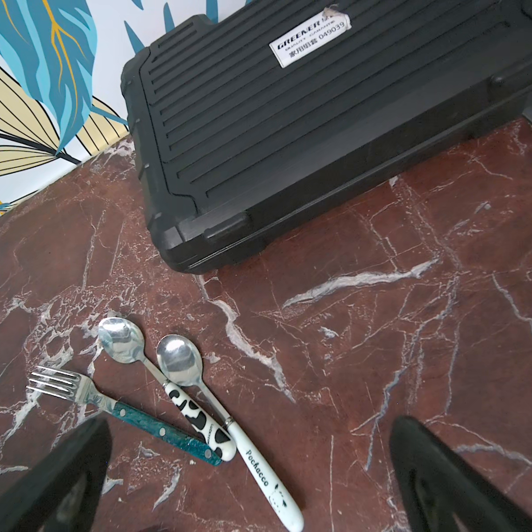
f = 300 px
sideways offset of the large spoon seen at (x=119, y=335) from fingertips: Left: 0.127 m.
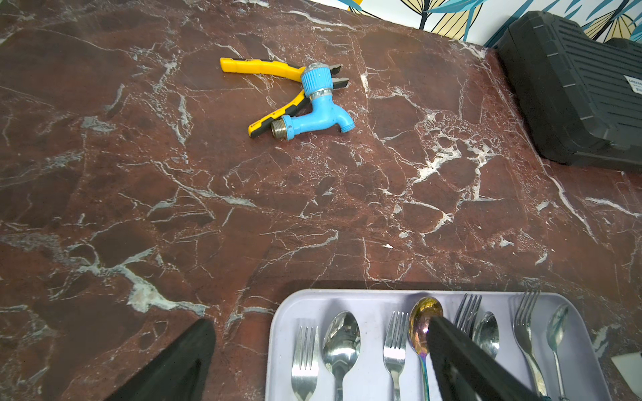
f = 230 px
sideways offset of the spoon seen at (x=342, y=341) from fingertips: Right: 0.019 m.
